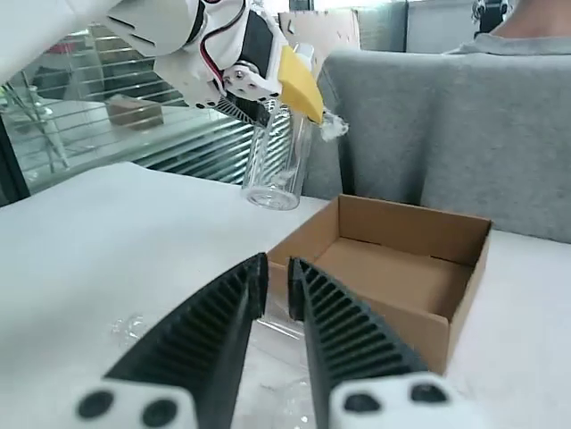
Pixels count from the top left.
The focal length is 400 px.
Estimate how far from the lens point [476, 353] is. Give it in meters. Point [476, 353] sits 0.321m from the camera.
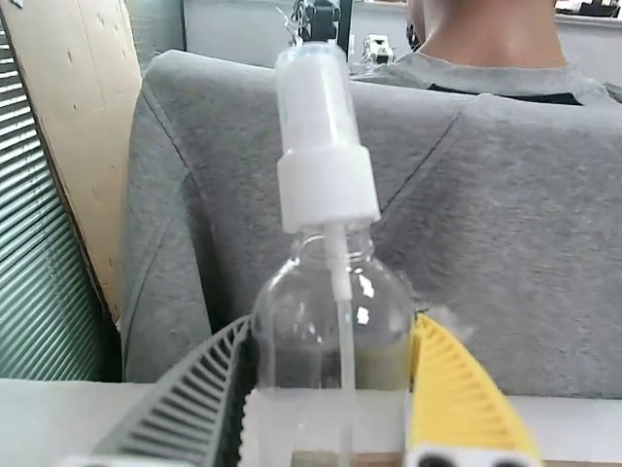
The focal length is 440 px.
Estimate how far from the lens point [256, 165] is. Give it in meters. Point [256, 165] sits 0.249m from the camera.
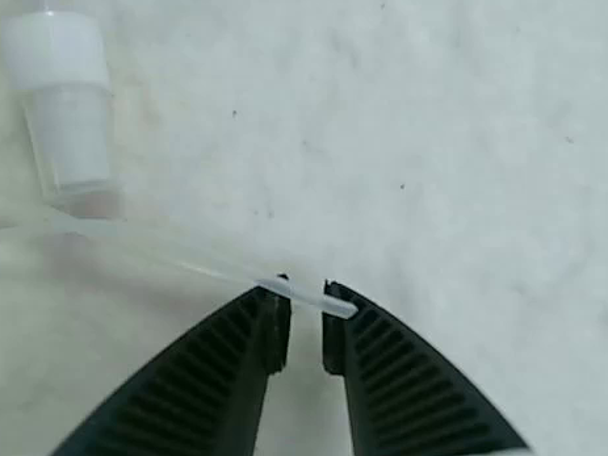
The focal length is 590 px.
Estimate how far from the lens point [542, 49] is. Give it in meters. Point [542, 49] sits 0.171m from the camera.
